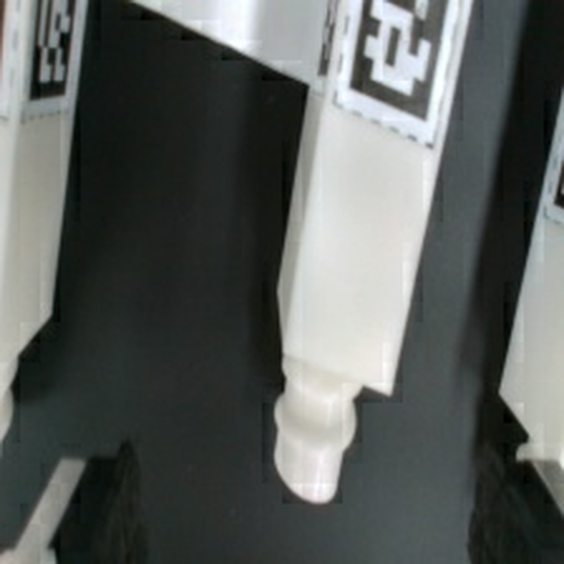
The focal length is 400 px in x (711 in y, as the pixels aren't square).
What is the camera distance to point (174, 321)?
0.134 metres

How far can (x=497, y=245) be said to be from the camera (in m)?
0.136

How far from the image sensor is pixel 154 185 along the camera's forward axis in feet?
0.414

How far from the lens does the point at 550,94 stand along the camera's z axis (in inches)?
5.09

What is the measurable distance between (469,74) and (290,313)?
74mm

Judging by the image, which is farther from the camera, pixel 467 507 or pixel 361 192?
pixel 467 507

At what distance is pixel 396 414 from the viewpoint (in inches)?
5.64

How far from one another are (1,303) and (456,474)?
0.488ft

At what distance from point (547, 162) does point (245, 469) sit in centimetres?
11.8

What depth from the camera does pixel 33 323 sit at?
117mm

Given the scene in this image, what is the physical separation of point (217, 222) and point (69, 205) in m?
0.046

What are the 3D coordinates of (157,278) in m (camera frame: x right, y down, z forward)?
(-0.042, 0.000, 0.131)

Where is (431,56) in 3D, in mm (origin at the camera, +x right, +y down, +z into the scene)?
(35, -30, 95)

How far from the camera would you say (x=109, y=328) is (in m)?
0.133

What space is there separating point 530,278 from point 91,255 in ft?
0.467

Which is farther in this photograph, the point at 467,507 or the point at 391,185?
the point at 467,507

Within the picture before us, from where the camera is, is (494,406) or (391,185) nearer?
(391,185)

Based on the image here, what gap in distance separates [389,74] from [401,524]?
0.099m

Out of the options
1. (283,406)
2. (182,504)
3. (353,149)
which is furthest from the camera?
(182,504)

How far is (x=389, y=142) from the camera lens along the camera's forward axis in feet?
0.322

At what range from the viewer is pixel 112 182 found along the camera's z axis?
0.125m

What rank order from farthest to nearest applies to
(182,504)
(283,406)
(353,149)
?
(182,504), (283,406), (353,149)

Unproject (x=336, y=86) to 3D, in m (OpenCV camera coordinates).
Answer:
(0.012, -0.026, 0.095)
